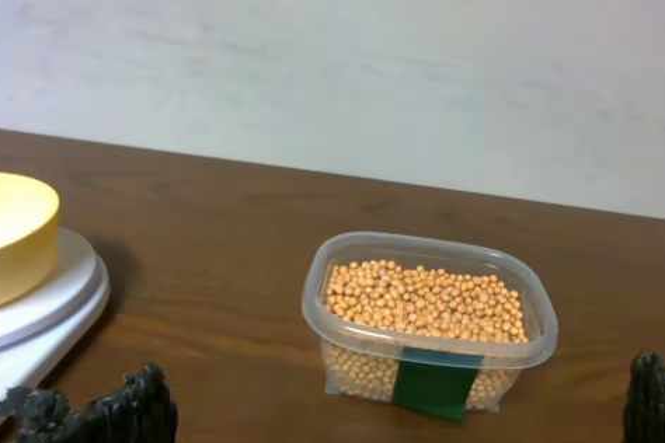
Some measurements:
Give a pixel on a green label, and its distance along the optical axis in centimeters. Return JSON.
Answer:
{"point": [437, 384], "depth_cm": 27.6}
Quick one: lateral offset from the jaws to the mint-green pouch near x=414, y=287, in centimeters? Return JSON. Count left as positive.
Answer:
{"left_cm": null}
